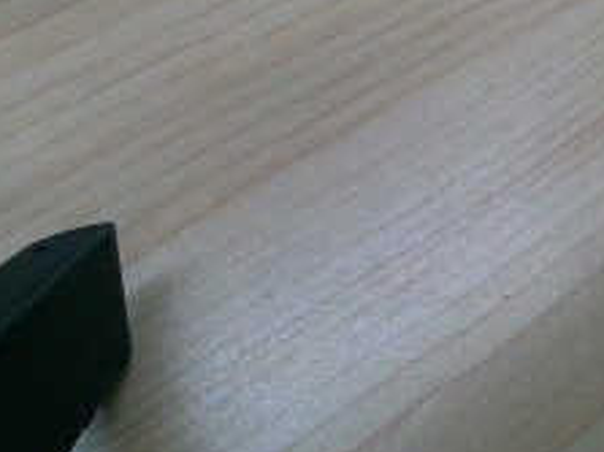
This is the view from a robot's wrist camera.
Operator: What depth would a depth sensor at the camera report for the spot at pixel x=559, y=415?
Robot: 10.9 cm
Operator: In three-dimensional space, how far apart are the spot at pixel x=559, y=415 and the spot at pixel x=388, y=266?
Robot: 4.4 cm
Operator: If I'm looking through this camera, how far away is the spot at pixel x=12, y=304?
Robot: 7.0 cm
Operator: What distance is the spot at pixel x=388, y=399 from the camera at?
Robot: 11.3 cm
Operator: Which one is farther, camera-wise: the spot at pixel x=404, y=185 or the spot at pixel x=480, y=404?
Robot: the spot at pixel x=404, y=185
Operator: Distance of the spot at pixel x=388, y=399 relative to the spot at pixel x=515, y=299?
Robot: 3.3 cm
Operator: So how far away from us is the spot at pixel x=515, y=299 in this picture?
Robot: 11.9 cm
